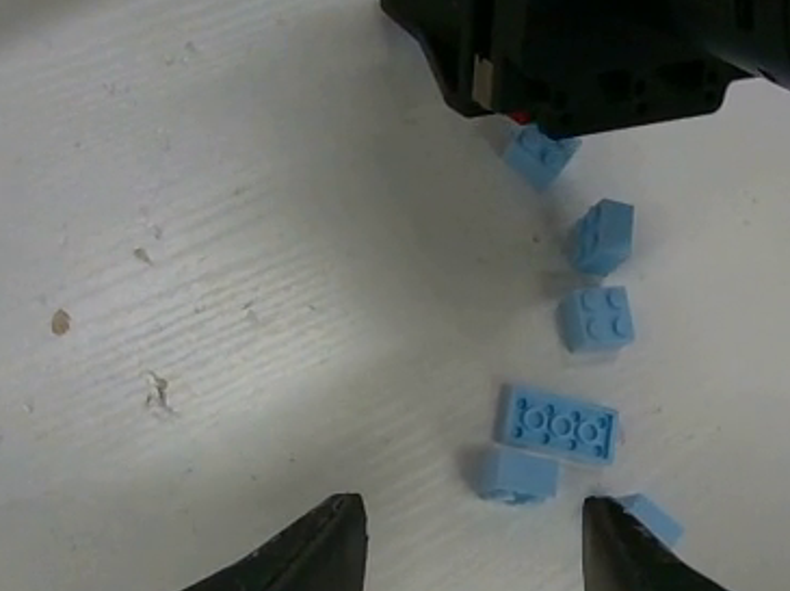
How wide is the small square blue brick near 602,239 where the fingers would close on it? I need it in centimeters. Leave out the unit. 1.8
